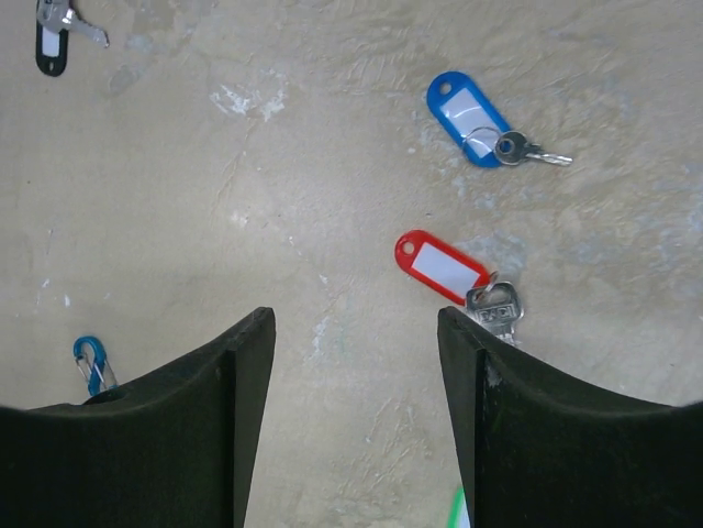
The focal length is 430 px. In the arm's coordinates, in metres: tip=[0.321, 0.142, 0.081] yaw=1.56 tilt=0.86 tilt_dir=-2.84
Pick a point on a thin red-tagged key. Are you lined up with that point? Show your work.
Thin red-tagged key: at (428, 259)
Where the gripper would land if lowered vertically: (404, 289)
Gap right in the picture ≈ 0.013 m
Gap up in the picture ≈ 0.015 m
Picture right, in the arm's axes = (cos(yaw), sin(yaw)) = (cos(1.56), sin(1.56)) = (0.011, 1.000)
Picture up, in the arm's axes = (-sin(yaw), cos(yaw)) = (-1.000, 0.011)
Move = gap right * picture right + gap up * picture up = 0.013 * (0.011, 1.000) + 0.015 * (-1.000, 0.011) = (-0.015, 0.013) m
Goal = tip + move = (0.321, 0.142) + (-0.015, 0.013) = (0.306, 0.155) m
Length of the move = sqrt((-0.015)^2 + 0.013^2) = 0.01985 m
Lined up (within 0.02 m)? 0.01985 < 0.02, so yes
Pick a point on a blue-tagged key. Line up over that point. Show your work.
Blue-tagged key: at (457, 103)
Where the gripper would land if lowered vertically: (404, 289)
Gap right in the picture ≈ 0.026 m
Gap up in the picture ≈ 0.085 m
Picture right, in the arm's axes = (cos(yaw), sin(yaw)) = (cos(1.56), sin(1.56)) = (0.011, 1.000)
Picture up, in the arm's axes = (-sin(yaw), cos(yaw)) = (-1.000, 0.011)
Move = gap right * picture right + gap up * picture up = 0.026 * (0.011, 1.000) + 0.085 * (-1.000, 0.011) = (-0.085, 0.027) m
Goal = tip + move = (0.321, 0.142) + (-0.085, 0.027) = (0.236, 0.169) m
Length of the move = sqrt((-0.085)^2 + 0.027^2) = 0.089 m
Lined up before the move (within 0.02 m)? 0.089 >= 0.02, so no
